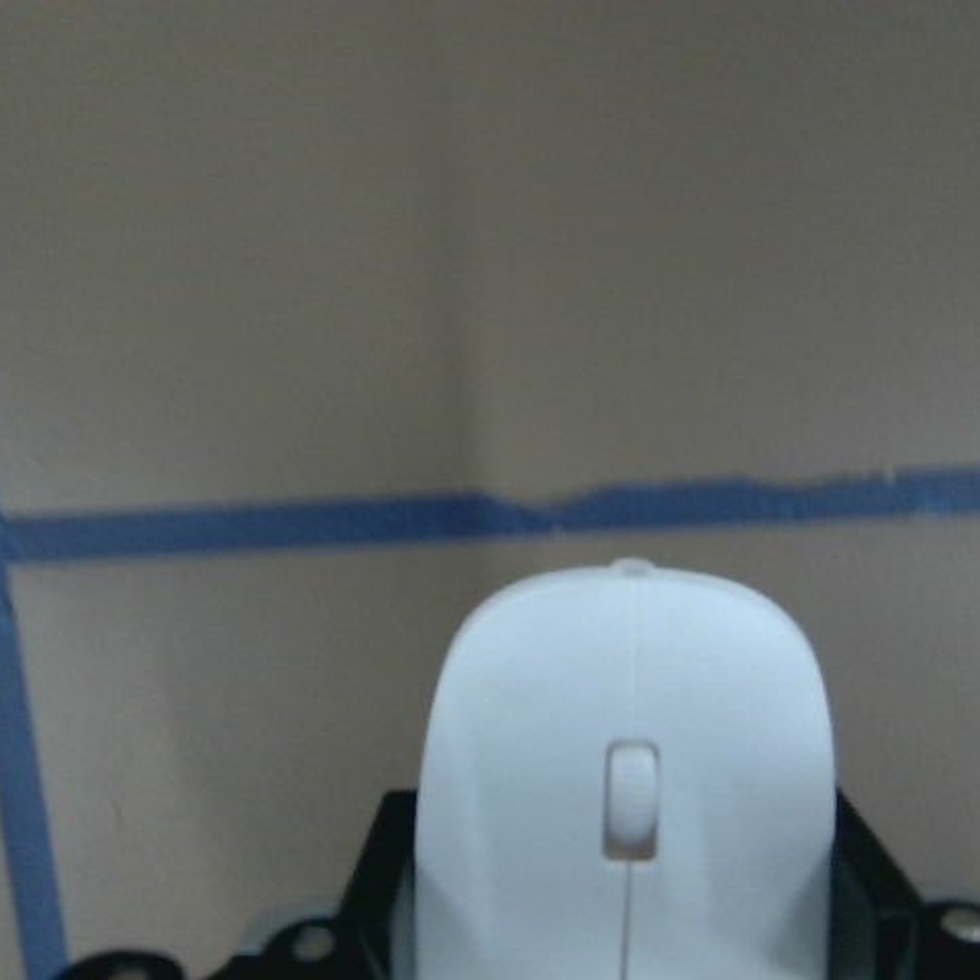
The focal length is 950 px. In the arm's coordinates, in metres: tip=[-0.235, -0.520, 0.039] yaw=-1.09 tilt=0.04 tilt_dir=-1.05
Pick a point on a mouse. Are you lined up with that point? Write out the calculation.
Mouse: at (625, 815)
Where the gripper would land: (606, 831)
Offset right in the picture ~ 0.000 m
Offset up in the picture ~ 0.016 m
Picture right, in the arm's axes = (cos(yaw), sin(yaw)) = (cos(-1.09), sin(-1.09)) = (0.462, -0.887)
Picture up, in the arm's axes = (-sin(yaw), cos(yaw)) = (0.887, 0.462)
Move = offset right * picture right + offset up * picture up = 0.000 * (0.462, -0.887) + 0.016 * (0.887, 0.462) = (0.014, 0.007) m
Goal = tip + move = (-0.235, -0.520) + (0.014, 0.007) = (-0.221, -0.513) m
Length of the move = sqrt(0.014**2 + 0.007**2) = 0.016 m
Lined up (within 0.02 m)? 0.016 < 0.02, so yes
